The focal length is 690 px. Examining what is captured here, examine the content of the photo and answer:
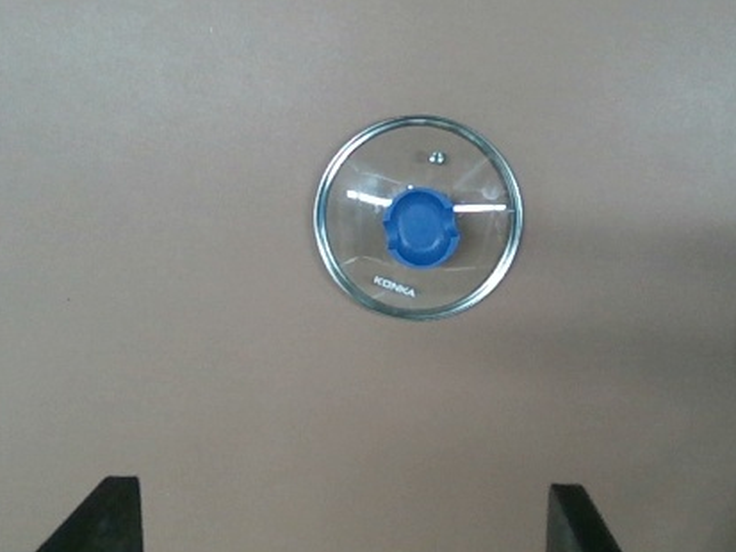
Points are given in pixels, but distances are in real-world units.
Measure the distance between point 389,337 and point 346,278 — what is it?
6.3 centimetres

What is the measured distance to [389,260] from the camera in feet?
1.920

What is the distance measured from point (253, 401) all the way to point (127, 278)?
0.151 m

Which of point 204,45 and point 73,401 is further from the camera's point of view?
point 73,401

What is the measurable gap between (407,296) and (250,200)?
0.155 m

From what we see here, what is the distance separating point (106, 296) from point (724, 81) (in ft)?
1.795

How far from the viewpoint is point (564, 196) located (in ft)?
1.880

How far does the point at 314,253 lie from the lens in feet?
1.921

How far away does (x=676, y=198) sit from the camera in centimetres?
57.2

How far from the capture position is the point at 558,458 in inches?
24.32

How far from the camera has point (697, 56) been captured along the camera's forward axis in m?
0.549

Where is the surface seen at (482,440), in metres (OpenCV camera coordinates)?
(0.102, 0.147, 0.615)

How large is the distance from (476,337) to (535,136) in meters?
0.177

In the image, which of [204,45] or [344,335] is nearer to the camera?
[204,45]

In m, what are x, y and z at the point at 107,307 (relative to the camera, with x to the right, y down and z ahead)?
(-0.222, 0.026, 0.596)

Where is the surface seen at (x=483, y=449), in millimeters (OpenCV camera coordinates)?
(104, 155, 617)

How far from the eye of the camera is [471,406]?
0.609 meters

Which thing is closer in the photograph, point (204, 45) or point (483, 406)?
point (204, 45)

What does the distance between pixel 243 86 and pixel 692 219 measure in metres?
0.391

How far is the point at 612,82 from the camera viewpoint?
0.554 metres

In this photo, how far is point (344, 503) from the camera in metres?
0.628
